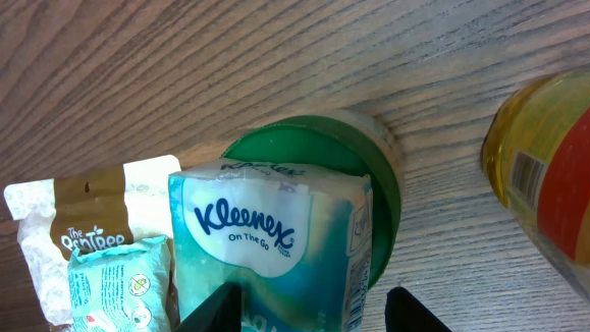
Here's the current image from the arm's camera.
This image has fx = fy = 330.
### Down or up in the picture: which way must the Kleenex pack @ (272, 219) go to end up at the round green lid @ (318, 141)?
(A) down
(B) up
(B) up

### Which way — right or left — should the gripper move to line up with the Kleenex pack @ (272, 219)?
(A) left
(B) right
(A) left

